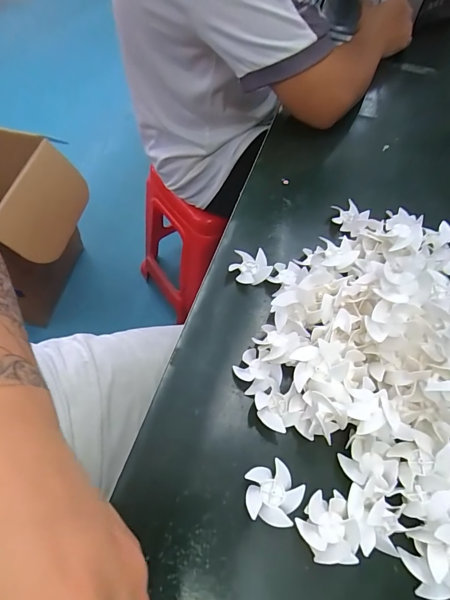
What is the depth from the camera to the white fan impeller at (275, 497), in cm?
27.3
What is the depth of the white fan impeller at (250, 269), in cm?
37.9
